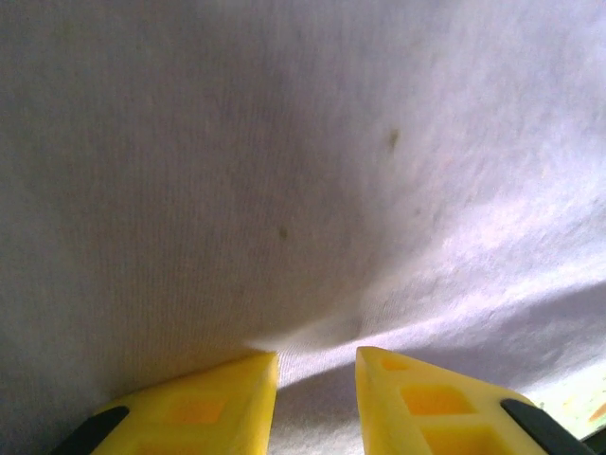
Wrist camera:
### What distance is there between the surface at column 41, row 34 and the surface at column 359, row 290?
~7.5 cm

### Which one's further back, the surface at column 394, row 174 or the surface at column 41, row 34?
The surface at column 394, row 174

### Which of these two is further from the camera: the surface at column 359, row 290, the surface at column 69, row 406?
The surface at column 359, row 290

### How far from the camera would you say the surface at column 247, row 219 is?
~6.6 cm

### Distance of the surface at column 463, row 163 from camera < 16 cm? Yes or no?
Yes

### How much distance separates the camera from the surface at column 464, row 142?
~7.9 cm

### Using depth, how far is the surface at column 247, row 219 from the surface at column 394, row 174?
~3.1 cm

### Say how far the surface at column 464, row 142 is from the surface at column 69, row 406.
~9.6 cm

